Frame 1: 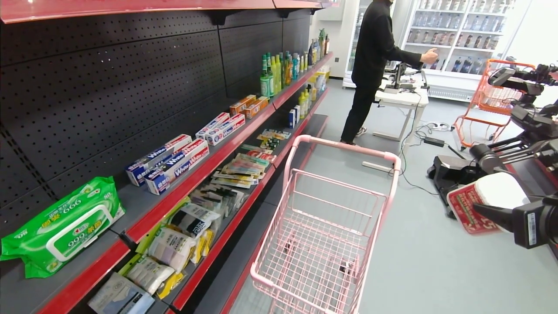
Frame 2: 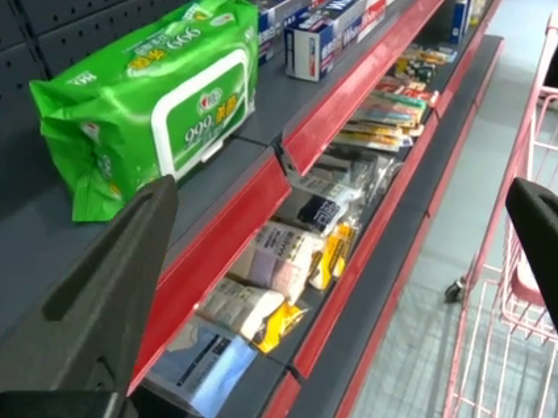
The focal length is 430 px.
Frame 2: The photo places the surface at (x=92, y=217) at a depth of thirty-five centimetres.
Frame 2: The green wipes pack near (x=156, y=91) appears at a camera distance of thirty-one centimetres.
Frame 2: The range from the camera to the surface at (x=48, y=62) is fifty-six centimetres.
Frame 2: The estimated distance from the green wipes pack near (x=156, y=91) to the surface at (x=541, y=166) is one hundred seventy-nine centimetres.
